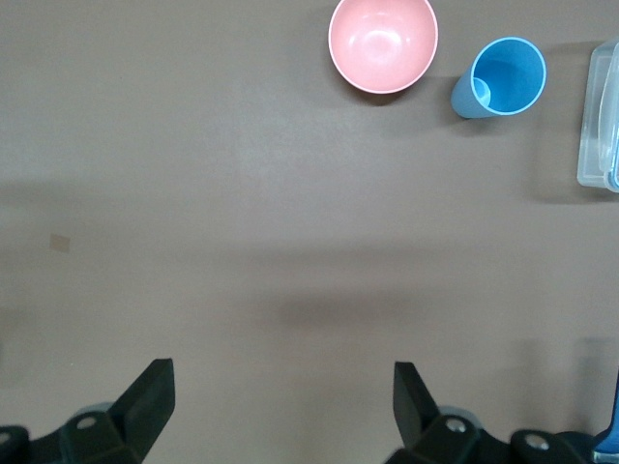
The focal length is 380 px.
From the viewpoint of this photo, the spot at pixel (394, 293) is 55.7 centimetres away.
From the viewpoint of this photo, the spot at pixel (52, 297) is 57.2 centimetres away.
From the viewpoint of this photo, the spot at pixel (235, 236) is 55.1 centimetres away.
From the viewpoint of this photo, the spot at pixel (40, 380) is 59.1 centimetres away.
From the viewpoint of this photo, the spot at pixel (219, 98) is 52.6 centimetres away.
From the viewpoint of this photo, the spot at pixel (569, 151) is 52.4 centimetres away.
